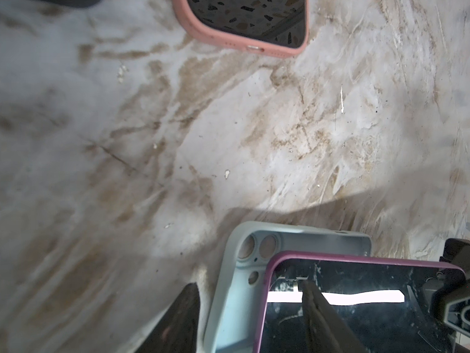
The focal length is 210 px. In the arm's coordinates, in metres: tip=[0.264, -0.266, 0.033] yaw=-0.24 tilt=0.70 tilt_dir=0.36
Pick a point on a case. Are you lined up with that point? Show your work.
Case: pixel (233, 303)
Going straight down, the gripper lands at: (228, 277)
Error right in the image ~ 0.005 m
Error up in the image ~ -0.017 m
Image right, in the arm's axes = (cos(yaw), sin(yaw)) = (cos(-0.24), sin(-0.24)) = (0.971, -0.238)
Image up, in the arm's axes = (-sin(yaw), cos(yaw)) = (0.238, 0.971)
Move = error right * image right + error up * image up = 0.005 * (0.971, -0.238) + (-0.017) * (0.238, 0.971) = (0.001, -0.018) m
Goal = tip + move = (0.264, -0.266) + (0.001, -0.018) = (0.265, -0.284) m
Length of the move = sqrt(0.001**2 + (-0.018)**2) = 0.018 m
Lined up (within 0.02 m)? 0.018 < 0.02, so yes
